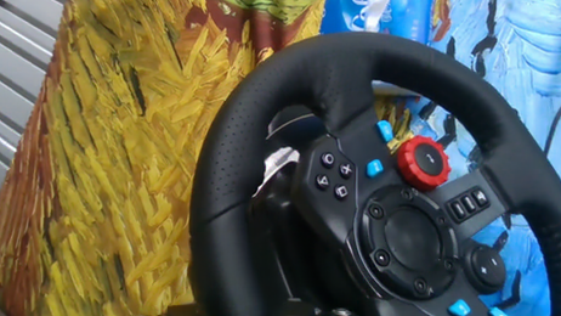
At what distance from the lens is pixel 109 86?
575 mm

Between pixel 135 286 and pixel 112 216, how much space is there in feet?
0.243

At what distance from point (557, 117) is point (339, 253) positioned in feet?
0.784

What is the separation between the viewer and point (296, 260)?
1.155 feet

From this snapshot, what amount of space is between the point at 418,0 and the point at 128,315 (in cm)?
39.5

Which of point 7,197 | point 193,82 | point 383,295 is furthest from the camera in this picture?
point 7,197

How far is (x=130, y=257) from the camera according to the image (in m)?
0.544

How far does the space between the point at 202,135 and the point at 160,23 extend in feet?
0.428

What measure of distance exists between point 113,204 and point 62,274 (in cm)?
9.4

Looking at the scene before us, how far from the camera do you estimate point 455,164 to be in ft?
1.508

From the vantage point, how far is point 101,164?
0.565m

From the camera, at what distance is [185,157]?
1.766 feet

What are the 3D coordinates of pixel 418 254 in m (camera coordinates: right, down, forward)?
(0.078, 0.055, 0.317)

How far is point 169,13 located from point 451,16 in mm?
276

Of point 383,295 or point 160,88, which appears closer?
point 383,295

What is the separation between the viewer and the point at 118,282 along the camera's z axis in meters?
0.546

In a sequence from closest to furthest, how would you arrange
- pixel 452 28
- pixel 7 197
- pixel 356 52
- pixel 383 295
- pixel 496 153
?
pixel 383 295 < pixel 356 52 < pixel 496 153 < pixel 452 28 < pixel 7 197

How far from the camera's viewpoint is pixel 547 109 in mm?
448

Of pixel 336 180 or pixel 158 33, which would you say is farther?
pixel 158 33

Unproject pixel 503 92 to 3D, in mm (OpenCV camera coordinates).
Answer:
(181, -53, 460)

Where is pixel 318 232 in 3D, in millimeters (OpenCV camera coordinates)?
(22, 43, 318)

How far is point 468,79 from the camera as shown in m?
0.365

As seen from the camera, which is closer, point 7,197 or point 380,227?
point 380,227
